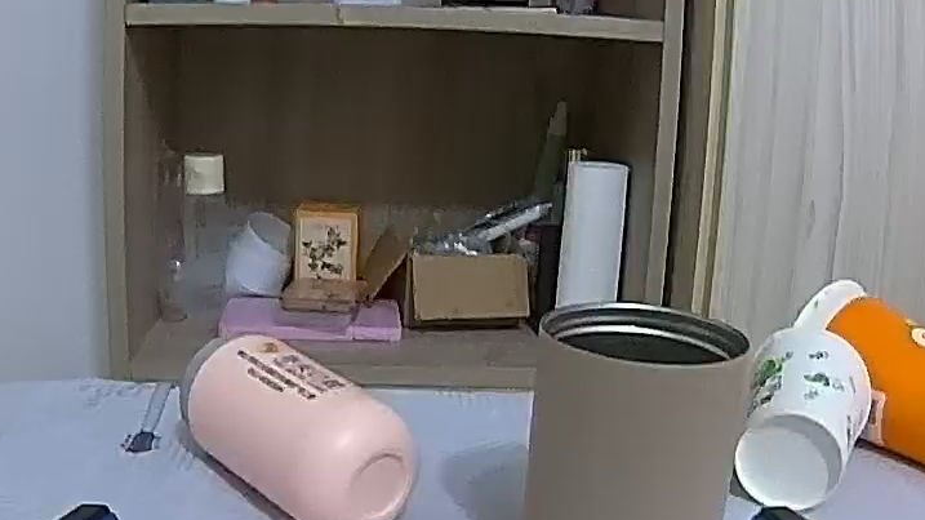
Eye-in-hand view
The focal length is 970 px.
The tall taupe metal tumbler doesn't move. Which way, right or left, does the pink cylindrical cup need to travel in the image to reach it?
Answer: Right.
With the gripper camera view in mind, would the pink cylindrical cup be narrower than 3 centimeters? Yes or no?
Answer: No.
